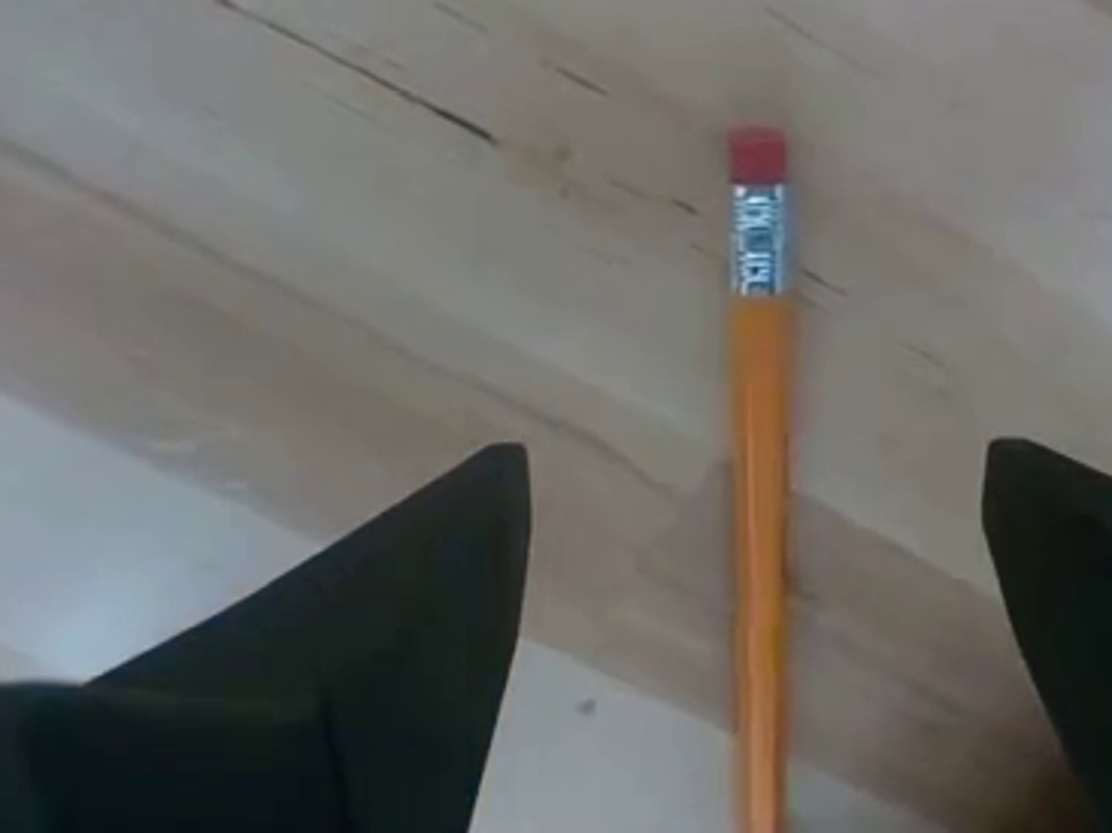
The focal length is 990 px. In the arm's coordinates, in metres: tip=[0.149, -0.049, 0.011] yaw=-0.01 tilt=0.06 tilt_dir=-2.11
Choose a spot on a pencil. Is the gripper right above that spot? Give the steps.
Pencil: pixel (759, 510)
Where the gripper would land: (747, 370)
Offset right in the picture ~ 0.003 m
Offset up in the picture ~ -0.022 m
Picture right, in the arm's axes = (cos(yaw), sin(yaw)) = (cos(-0.01), sin(-0.01)) = (1.000, -0.010)
Picture up, in the arm's axes = (-sin(yaw), cos(yaw)) = (0.010, 1.000)
Move = offset right * picture right + offset up * picture up = 0.003 * (1.000, -0.010) + (-0.022) * (0.010, 1.000) = (0.003, -0.022) m
New position = tip + move = (0.149, -0.049) + (0.003, -0.022) = (0.152, -0.071) m
Distance to move = sqrt(0.003**2 + (-0.022)**2) = 0.022 m
Lined up (within 0.02 m)? 0.022 >= 0.02, so no
